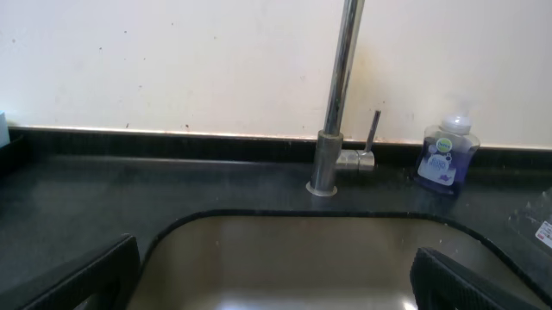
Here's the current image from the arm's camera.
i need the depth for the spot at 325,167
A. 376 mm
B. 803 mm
A
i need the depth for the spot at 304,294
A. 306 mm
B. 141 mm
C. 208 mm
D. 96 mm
A
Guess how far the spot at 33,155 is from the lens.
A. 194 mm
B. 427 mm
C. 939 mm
B
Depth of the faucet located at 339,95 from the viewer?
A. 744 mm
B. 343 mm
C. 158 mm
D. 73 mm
B
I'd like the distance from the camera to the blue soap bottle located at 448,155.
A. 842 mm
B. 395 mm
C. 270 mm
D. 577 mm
B
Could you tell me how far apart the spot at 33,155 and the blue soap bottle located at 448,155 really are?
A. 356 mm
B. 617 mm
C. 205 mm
B
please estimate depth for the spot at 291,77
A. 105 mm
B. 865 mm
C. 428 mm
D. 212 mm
C
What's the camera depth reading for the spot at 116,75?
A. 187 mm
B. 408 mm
B
